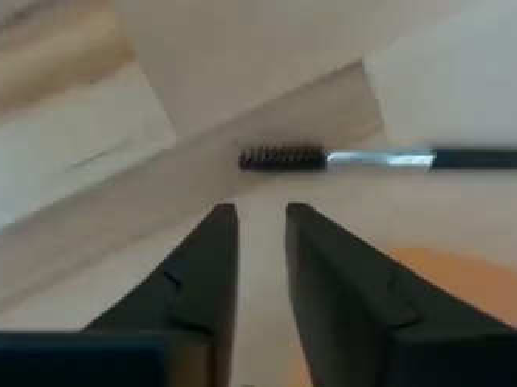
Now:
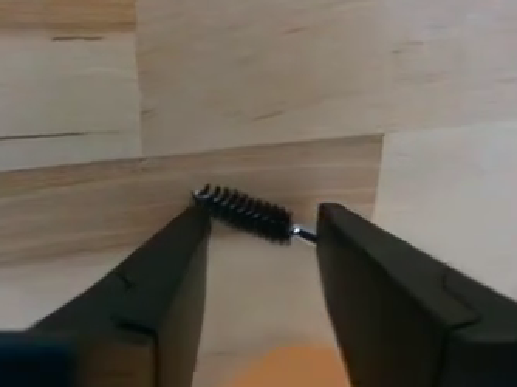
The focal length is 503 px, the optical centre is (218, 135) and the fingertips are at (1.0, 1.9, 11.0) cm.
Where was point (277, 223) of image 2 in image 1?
[311, 158]
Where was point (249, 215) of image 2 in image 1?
[284, 160]
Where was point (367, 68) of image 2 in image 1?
[322, 16]
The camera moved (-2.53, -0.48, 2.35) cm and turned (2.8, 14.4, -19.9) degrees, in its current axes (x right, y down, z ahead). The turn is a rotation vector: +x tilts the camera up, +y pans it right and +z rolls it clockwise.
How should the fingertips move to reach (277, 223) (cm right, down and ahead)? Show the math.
In image 1: (311, 158)
Lens distortion: small
Without the rotation = (311, 158) rotated by (-2.8, -14.4, 19.9) degrees = (169, 190)
Disparity in x = 169 - 277 = -108 px
Pixels from centre = 169 - 218 = -49 px
Depth = (focal length × move right - pixels from centre × move ahead) / disparity = (503 × (-2.53) - (-49) × 2.35) / (-108) = (-1272.59 - (-115.15)) / (-108) = -1157.44 / (-108) = 10.7 cm
Right of the camera = (x - centre x) × depth / focal length = (277 - 218) × 10.7 / 503 = 1.3 cm
Down from the camera = (y - centre y) × depth / focal length = (223 - 135) × 10.7 / 503 = 1.9 cm
From the fingertips = (right, down, depth) - fingertips = (1.3, 1.9, 10.7) - (1.0, 1.9, 11.0) = (0.3, 0.0, -0.3) cm
Would the fingertips close on that exact spot? yes
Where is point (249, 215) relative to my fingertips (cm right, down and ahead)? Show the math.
In image 1: (284, 160)
Lens distortion: small
Without the rotation = (284, 160) rotated by (-2.8, -14.4, 19.9) degrees = (143, 184)
Disparity in x = 143 - 249 = -106 px
Pixels from centre = 143 - 218 = -75 px
Depth = (focal length × move right - pixels from centre × move ahead) / disparity = (503 × (-2.53) - (-75) × 2.35) / (-106) = (-1272.59 - (-176.25)) / (-106) = -1096.34 / (-106) = 10.3 cm
Right of the camera = (x - centre x) × depth / focal length = (249 - 218) × 10.3 / 503 = 0.6 cm
Down from the camera = (y - centre y) × depth / focal length = (215 - 135) × 10.3 / 503 = 1.6 cm
From the fingertips = (right, down, depth) - fingertips = (0.6, 1.6, 10.3) - (1.0, 1.9, 11.0) = (-0.4, -0.3, -0.7) cm
Would the fingertips close on that exact spot? yes
